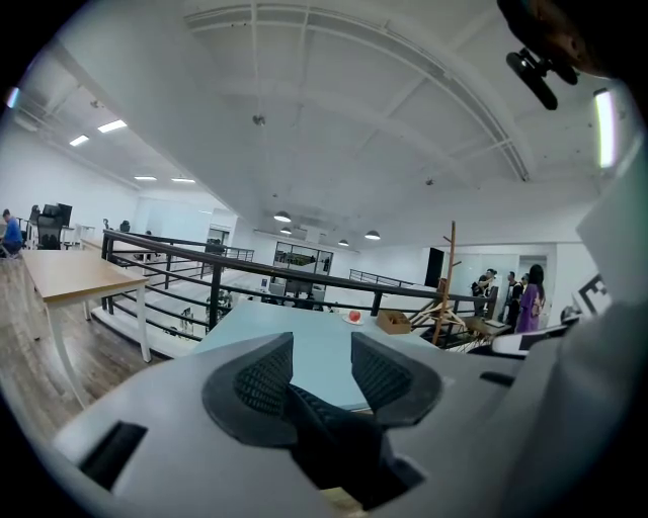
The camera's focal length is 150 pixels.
Question: What distance is the spot at [273, 283] from the camera at?
Answer: It's 8.68 metres away.

Question: Give a pixel on a desk, and its distance along the optical axis in m. Don't guess: give 'unknown' if it isn't shown.
Answer: [253, 318], 0.78 metres

Question: Find the distance between the spot at [264, 174] and the spot at [216, 308].
Answer: Roughly 4.42 metres.

